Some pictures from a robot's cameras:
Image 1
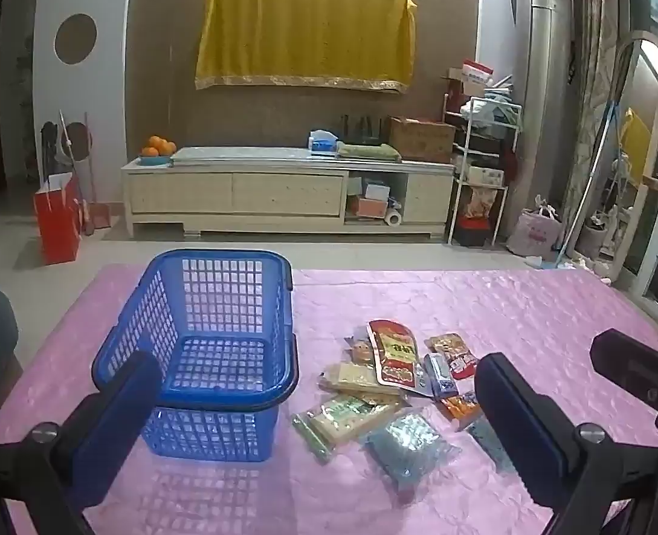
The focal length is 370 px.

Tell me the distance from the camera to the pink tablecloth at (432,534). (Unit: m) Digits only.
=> 0.27
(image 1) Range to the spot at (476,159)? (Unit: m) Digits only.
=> 1.79
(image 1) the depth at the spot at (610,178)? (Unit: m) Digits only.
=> 2.05
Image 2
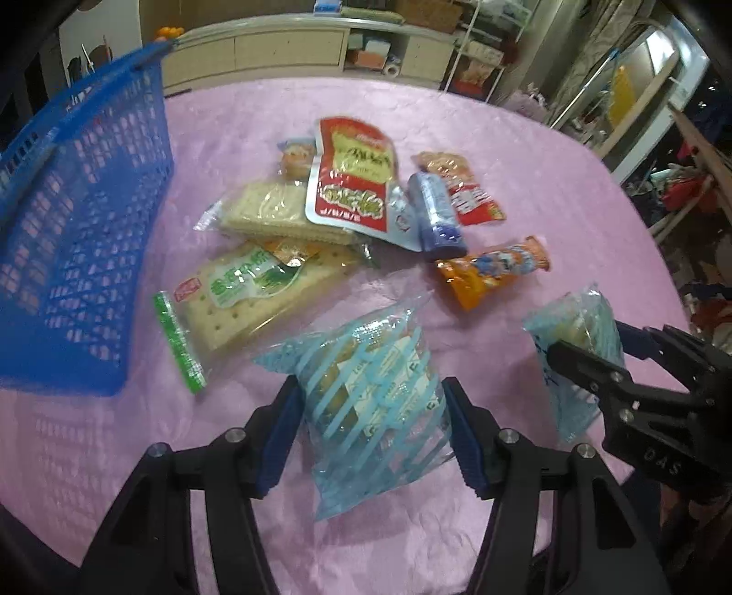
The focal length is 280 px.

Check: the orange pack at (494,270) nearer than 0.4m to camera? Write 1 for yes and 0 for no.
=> 1
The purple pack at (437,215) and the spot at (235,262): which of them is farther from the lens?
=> purple pack at (437,215)
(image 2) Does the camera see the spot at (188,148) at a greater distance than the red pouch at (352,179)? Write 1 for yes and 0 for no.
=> 1
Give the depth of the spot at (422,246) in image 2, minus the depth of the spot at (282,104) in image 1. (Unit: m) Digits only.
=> -1.71
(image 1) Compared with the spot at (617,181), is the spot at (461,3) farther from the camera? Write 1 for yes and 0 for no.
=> 0
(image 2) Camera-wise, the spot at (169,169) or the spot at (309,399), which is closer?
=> spot at (309,399)
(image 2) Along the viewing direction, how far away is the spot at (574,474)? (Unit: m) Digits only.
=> 0.05
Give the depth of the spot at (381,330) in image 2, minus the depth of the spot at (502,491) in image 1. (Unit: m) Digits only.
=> -0.21
